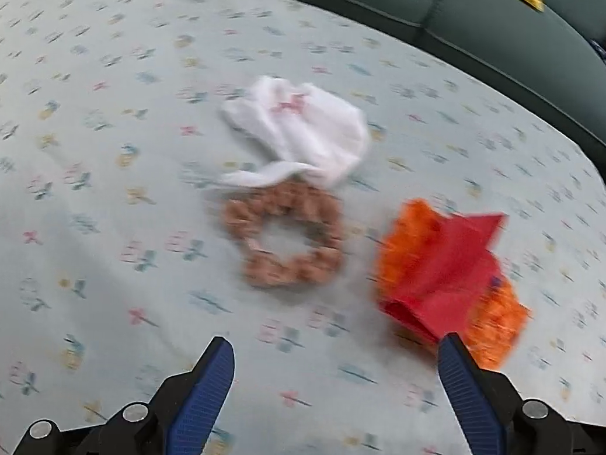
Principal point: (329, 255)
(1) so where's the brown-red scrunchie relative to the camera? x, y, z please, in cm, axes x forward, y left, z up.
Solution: 22.2, 1.4, 2.4
